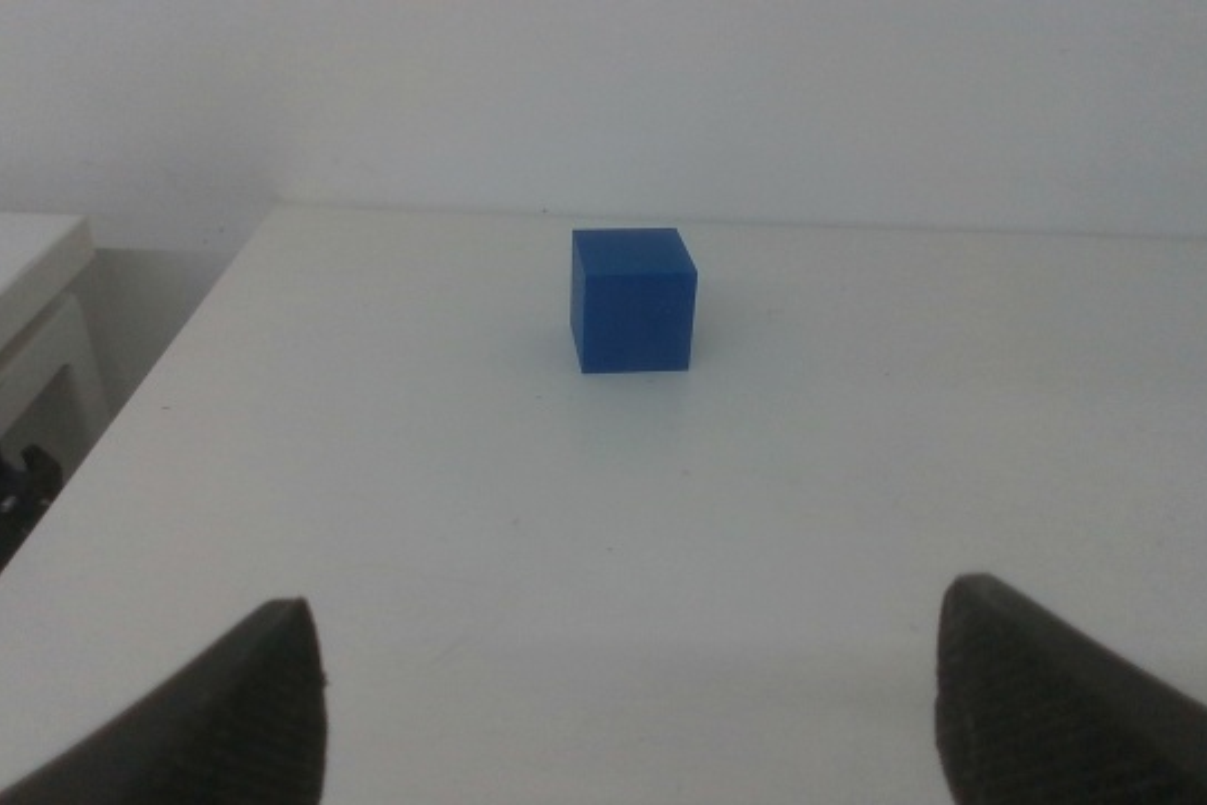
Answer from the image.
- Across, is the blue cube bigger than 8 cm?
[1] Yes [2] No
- [2] No
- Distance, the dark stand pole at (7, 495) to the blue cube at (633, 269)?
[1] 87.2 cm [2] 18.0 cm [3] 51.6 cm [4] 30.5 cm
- [4] 30.5 cm
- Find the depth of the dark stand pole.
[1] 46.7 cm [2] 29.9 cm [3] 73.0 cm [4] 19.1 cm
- [1] 46.7 cm
